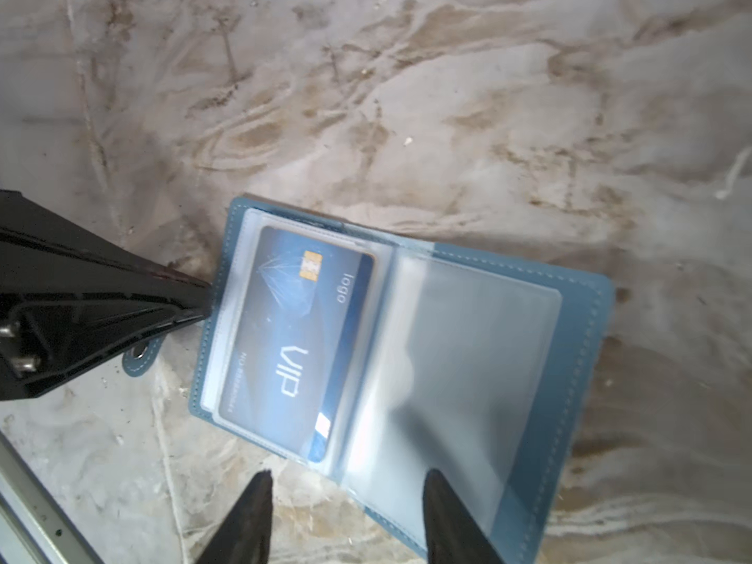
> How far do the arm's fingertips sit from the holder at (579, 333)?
81 millimetres
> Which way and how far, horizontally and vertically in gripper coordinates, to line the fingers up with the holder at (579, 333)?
70 millimetres right, 29 millimetres up
